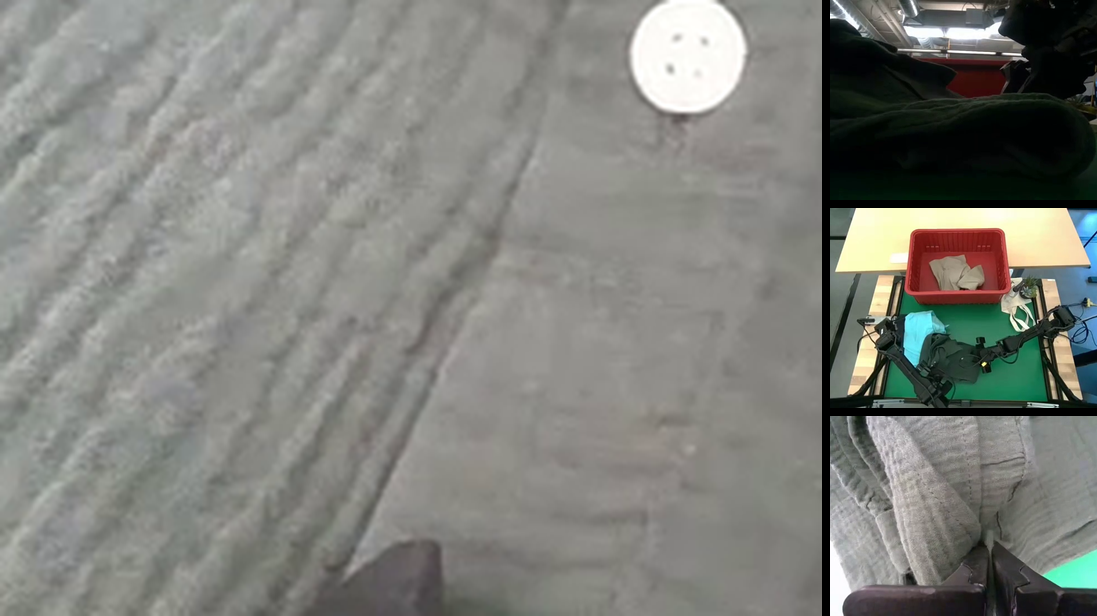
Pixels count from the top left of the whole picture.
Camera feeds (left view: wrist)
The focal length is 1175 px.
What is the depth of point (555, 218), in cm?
11.5
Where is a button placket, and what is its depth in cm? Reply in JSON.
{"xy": [660, 599], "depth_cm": 10.3}
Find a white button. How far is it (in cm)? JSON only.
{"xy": [685, 48], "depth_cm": 11.6}
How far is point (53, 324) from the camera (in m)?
0.11
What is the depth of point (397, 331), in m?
0.11
